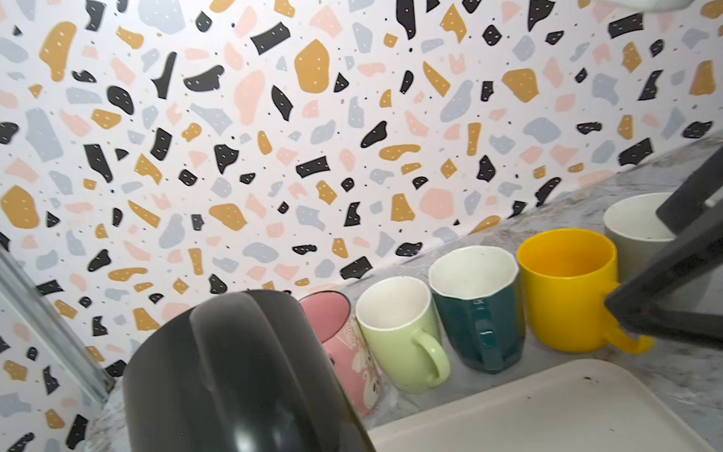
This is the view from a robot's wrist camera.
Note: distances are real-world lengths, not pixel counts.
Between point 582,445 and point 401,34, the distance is 50.5 cm.
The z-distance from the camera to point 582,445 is 33.5 cm.
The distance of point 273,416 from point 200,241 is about 58.9 cm.
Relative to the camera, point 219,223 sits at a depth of 59.6 cm.
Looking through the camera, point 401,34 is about 56.1 cm away.
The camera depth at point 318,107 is 57.0 cm.
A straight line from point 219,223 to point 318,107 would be 24.1 cm long.
